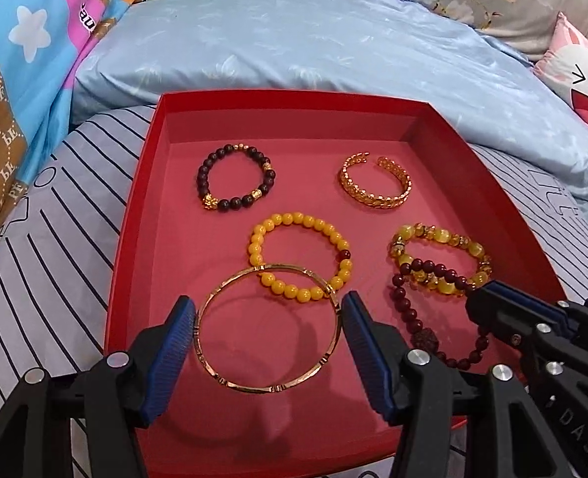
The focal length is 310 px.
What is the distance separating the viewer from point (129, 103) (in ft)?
0.891

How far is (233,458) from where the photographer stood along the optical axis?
11.2 centimetres

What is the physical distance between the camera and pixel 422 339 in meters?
0.159

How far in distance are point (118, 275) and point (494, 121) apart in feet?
1.378

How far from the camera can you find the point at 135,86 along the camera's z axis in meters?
0.261

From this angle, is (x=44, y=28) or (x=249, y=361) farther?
(x=44, y=28)

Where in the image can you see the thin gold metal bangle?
(266, 388)

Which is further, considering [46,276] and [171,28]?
[171,28]

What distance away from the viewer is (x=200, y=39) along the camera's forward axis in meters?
0.304

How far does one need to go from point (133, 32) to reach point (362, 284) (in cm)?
44.2

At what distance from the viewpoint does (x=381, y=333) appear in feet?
0.302

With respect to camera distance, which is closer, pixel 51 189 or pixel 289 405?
pixel 289 405

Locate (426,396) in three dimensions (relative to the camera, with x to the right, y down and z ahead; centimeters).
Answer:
(3.3, 3.9, 6.3)

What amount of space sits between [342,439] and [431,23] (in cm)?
100.1

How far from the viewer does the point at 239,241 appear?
0.186 metres

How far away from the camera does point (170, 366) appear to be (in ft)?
0.279

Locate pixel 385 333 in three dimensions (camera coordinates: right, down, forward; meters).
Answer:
(0.030, 0.031, 0.092)

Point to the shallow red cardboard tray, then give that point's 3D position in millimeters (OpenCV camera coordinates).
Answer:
(132, 214), at (-78, -11, 134)

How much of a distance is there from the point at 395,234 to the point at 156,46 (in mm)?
336
